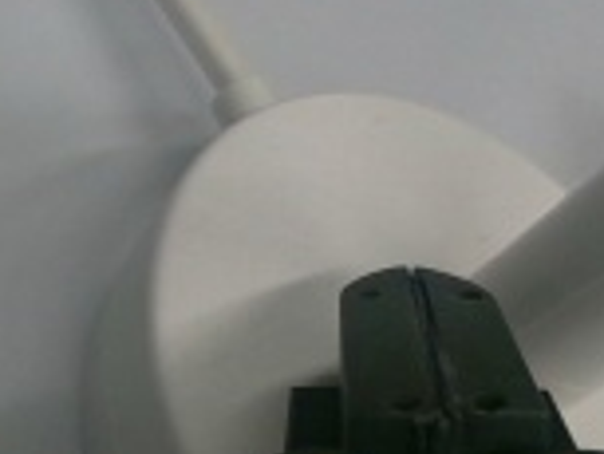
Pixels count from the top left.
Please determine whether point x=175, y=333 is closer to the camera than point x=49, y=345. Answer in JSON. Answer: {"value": true}
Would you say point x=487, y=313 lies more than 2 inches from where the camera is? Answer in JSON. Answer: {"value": true}
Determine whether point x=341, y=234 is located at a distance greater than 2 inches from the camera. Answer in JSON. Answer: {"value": true}
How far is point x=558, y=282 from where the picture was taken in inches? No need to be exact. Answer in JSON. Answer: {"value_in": 4}
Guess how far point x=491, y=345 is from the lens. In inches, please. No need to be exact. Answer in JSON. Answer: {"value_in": 3}
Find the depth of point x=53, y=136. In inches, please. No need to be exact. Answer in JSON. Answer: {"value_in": 6}
